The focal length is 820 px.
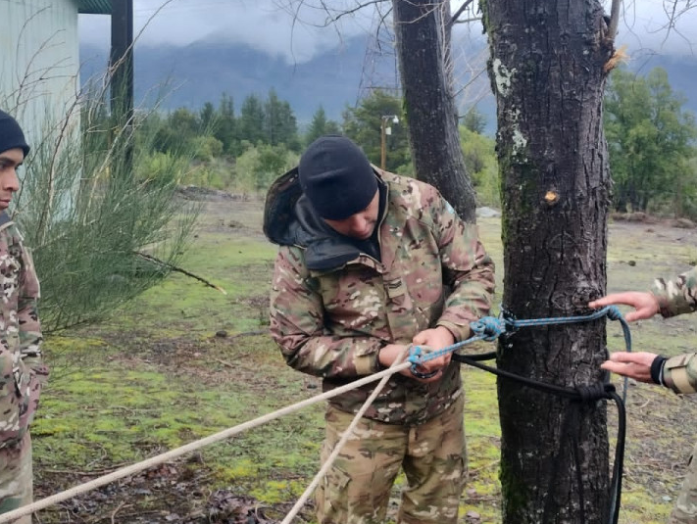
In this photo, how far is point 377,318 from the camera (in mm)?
2945

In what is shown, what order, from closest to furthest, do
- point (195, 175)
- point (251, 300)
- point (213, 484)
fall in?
point (213, 484) < point (195, 175) < point (251, 300)

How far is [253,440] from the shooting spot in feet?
19.4

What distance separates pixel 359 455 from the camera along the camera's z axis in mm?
2924

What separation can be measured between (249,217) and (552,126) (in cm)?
2061

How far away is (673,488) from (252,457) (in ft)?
9.20

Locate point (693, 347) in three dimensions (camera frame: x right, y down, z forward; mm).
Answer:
(4073, 1004, 9424)

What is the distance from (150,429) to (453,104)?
11.8 feet

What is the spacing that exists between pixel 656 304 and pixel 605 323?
189mm

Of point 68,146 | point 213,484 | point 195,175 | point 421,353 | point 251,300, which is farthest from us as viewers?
point 251,300

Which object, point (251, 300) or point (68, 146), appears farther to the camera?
point (251, 300)

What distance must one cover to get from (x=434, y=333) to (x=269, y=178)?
27.6 meters

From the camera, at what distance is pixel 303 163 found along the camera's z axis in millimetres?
2835

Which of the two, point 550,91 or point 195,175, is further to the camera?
point 195,175

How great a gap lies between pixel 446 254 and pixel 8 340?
61.1 inches

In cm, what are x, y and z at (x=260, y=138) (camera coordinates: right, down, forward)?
(-504, -708, 4800)

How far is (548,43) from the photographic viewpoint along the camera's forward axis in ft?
8.93

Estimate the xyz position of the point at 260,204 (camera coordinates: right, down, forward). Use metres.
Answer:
(-2.90, -1.90, 27.45)

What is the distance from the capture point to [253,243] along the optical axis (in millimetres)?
18034

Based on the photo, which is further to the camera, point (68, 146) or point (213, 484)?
point (68, 146)

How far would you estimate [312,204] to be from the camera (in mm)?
2855

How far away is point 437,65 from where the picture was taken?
672 centimetres

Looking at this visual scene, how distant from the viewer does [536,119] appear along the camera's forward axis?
2.77 metres
